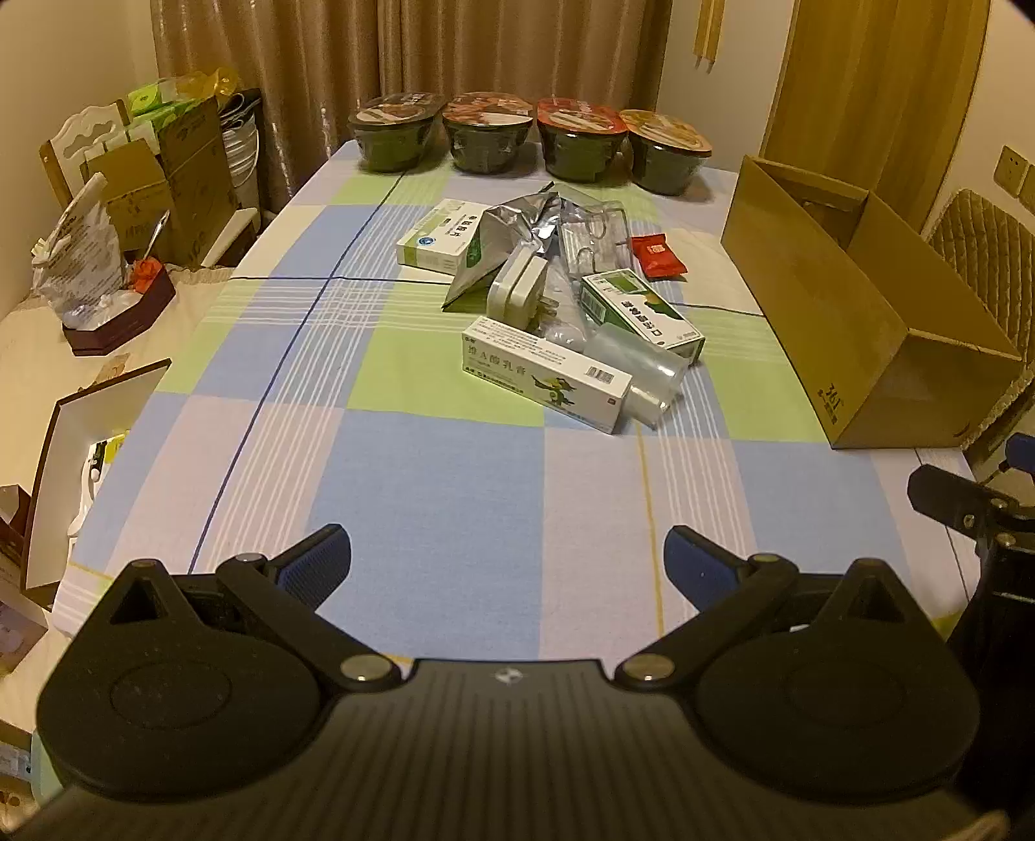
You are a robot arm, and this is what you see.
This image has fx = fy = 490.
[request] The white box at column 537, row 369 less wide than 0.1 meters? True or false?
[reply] True
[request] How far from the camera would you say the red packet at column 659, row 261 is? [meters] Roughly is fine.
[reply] 0.48 meters
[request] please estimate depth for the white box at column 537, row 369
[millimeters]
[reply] 343 millimeters
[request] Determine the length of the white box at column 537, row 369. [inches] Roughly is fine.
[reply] 5 inches
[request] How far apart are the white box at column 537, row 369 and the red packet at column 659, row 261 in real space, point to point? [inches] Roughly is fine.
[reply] 9 inches
